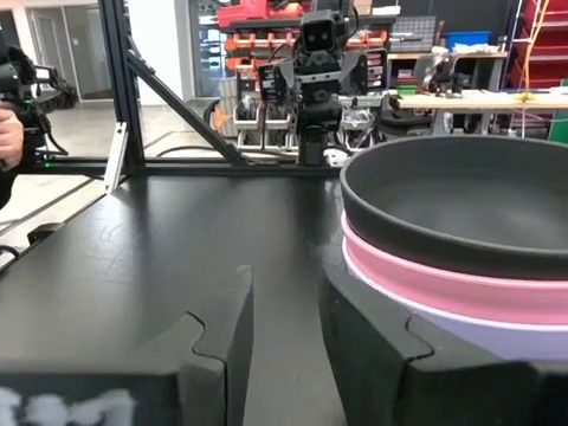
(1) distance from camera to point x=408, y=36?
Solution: 289 centimetres
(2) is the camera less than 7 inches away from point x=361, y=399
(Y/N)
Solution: Y
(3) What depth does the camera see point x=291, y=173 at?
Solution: 74 centimetres
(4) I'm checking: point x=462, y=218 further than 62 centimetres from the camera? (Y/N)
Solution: N
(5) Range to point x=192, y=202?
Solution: 62 centimetres
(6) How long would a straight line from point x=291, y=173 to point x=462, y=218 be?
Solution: 51 centimetres
